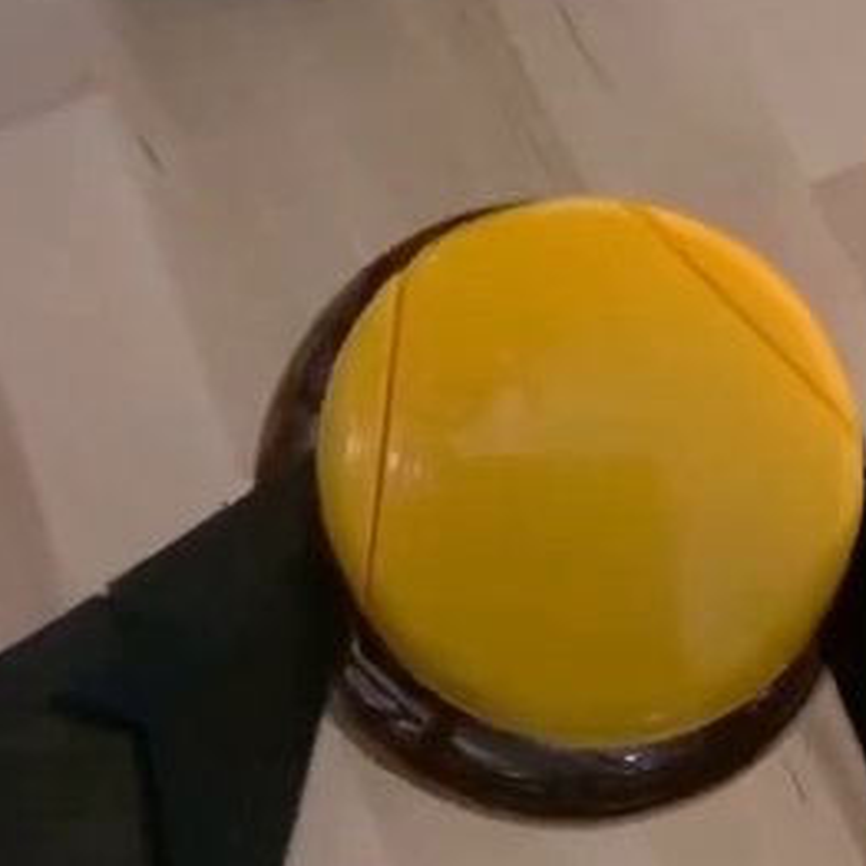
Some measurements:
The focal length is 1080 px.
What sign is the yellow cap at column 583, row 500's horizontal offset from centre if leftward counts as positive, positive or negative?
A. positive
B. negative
B
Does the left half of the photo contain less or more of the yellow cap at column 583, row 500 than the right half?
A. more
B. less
B
